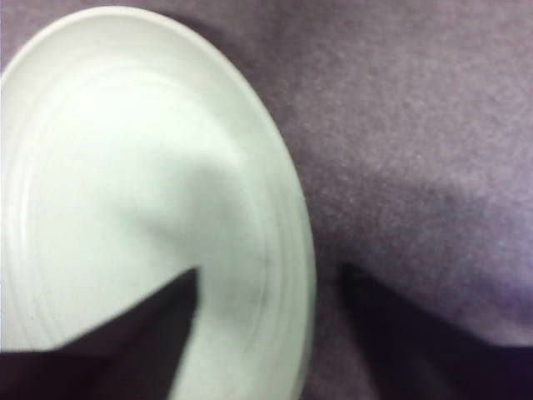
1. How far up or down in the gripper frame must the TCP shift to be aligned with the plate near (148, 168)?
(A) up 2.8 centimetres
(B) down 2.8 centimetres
(A)
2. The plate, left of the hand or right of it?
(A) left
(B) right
(A)
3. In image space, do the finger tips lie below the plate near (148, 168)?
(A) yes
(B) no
(A)
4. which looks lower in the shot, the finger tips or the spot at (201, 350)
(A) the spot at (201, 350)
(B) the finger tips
(A)
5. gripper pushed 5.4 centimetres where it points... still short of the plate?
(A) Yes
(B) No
(B)
